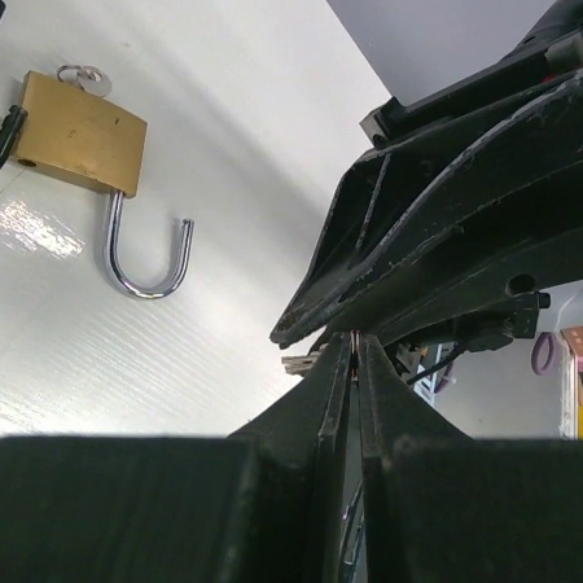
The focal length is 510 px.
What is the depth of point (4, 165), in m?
0.262
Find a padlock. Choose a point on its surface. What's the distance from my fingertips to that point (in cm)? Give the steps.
Where the fingertips would meet: at (351, 342), depth: about 14.9 cm
Padlock: at (80, 139), depth: about 27.9 cm
Forward = object depth - fingertip depth = 27.9 - 14.9 = 13.0 cm
Right of the fingertips: about -15.5 cm
Down from the fingertips: about -9.7 cm
Distance = sqrt(forward^2 + right^2 + down^2) = sqrt(13.0^2 + (-15.5)^2 + (-9.7)^2) = 22.4 cm
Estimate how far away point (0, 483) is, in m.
0.032
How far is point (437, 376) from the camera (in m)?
0.556
